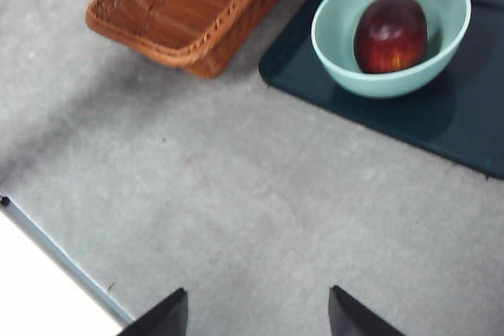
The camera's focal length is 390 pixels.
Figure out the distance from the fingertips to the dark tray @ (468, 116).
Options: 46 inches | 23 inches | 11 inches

11 inches

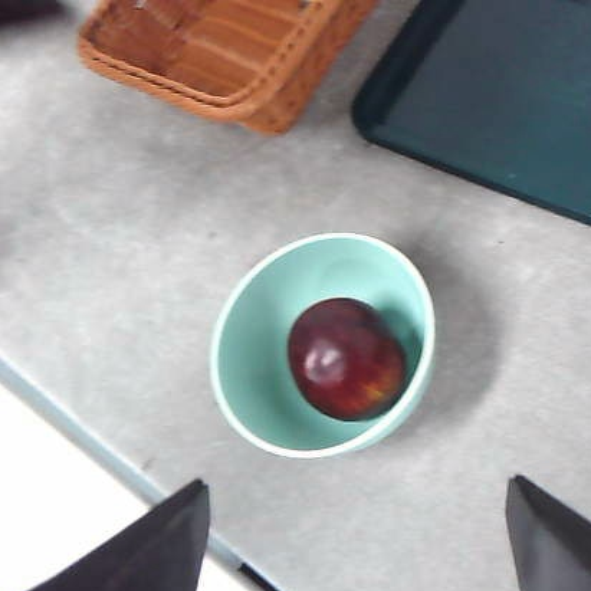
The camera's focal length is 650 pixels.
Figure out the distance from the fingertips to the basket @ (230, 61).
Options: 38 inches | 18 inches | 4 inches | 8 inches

18 inches

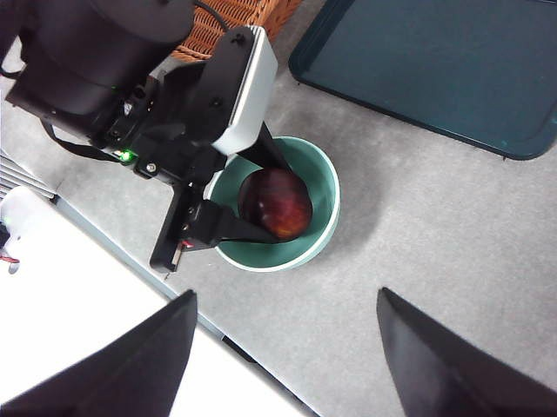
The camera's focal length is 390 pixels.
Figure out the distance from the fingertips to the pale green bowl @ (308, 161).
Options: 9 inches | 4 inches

9 inches

